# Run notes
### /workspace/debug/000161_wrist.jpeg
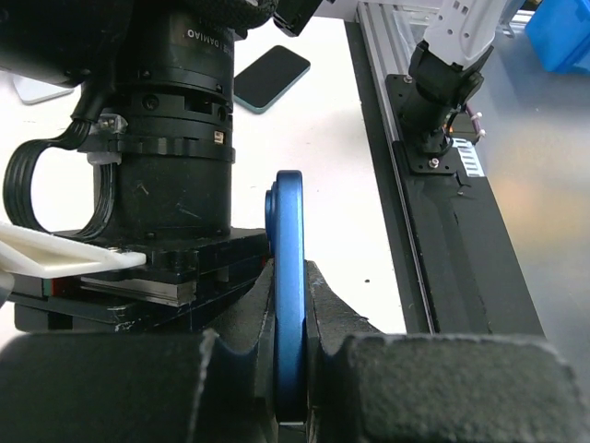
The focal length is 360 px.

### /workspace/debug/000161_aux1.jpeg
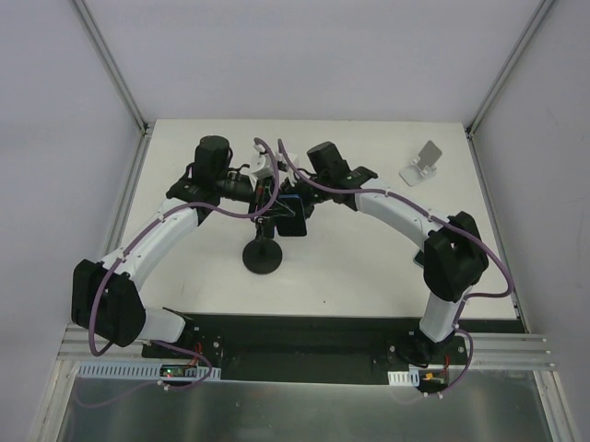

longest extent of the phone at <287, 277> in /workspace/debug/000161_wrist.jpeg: 68 millimetres
